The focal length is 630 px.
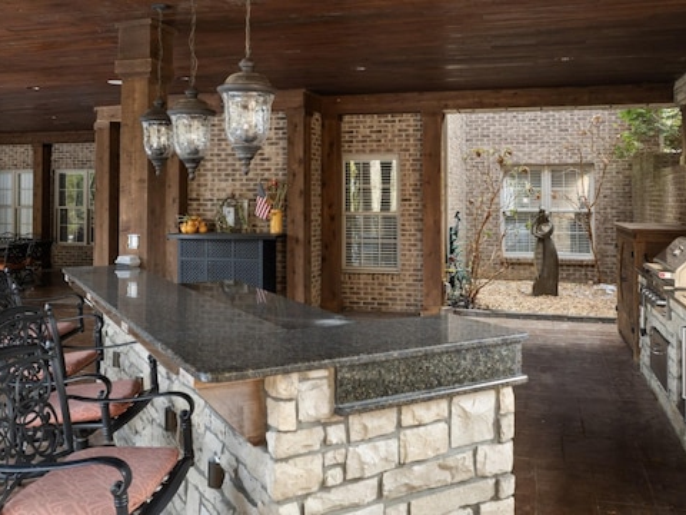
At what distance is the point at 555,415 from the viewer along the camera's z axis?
14.9 ft

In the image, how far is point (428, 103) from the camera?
27.3 feet

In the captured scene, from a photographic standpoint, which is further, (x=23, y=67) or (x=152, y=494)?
(x=23, y=67)

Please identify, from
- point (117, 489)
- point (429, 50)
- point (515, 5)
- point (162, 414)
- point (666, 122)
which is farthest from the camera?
point (666, 122)

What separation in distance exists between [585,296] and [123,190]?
8.03 metres

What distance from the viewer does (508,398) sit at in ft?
6.89

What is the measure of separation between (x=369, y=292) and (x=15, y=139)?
917 centimetres

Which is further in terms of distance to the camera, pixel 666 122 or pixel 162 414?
pixel 666 122

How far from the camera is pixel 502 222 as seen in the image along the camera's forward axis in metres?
12.5

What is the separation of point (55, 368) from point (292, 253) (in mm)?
6161

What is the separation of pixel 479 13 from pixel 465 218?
768cm

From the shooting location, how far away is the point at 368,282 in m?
9.02

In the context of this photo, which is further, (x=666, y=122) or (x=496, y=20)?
(x=666, y=122)

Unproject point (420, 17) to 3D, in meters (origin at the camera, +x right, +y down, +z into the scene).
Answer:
(0.63, -1.93, 5.02)

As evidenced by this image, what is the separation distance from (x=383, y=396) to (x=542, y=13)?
409 centimetres

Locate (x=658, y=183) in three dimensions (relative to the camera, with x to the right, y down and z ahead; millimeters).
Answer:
(4208, -982, 8257)

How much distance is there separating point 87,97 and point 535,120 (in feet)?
26.3

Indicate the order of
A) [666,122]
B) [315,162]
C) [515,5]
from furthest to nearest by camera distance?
[666,122], [315,162], [515,5]

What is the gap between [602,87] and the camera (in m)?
7.71

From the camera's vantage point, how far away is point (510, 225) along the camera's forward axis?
492 inches

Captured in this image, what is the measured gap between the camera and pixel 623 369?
5.85 m

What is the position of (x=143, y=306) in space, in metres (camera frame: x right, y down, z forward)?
(-0.90, 0.22, 2.84)

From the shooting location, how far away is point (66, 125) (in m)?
12.5
